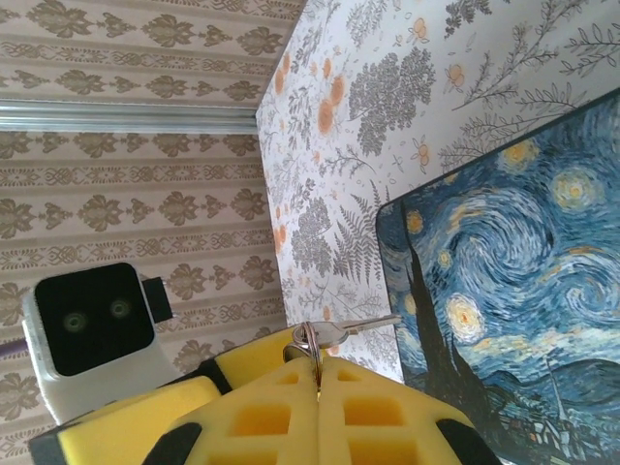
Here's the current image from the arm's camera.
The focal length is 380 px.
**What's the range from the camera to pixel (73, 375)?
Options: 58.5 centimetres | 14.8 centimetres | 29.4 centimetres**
14.8 centimetres

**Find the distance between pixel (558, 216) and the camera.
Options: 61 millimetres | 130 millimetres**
130 millimetres

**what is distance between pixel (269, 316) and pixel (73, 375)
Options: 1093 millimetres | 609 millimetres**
609 millimetres

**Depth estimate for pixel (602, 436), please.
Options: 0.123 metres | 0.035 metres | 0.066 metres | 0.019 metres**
0.123 metres

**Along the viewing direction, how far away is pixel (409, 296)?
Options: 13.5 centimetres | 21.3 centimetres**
21.3 centimetres

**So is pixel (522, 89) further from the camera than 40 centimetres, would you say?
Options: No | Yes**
No

